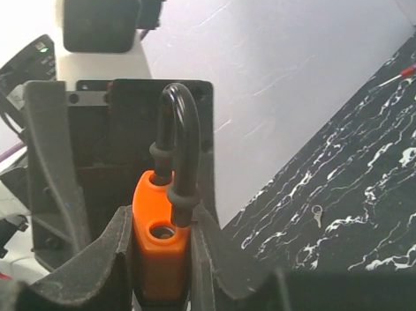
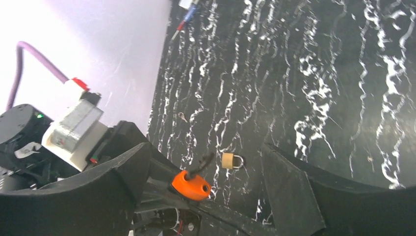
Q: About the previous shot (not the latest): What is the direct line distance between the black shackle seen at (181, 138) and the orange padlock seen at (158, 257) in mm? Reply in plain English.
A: Just about 38 millimeters.
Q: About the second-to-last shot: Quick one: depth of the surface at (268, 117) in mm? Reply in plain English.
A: Approximately 862 millimeters.
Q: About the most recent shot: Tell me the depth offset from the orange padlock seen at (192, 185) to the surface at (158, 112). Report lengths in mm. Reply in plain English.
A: 533 millimeters behind.
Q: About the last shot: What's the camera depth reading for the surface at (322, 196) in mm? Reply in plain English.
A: The camera is 72 millimeters from the surface at (322, 196).
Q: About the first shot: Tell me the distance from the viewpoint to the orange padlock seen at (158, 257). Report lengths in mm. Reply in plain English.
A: It's roughly 120 millimeters from the lens.
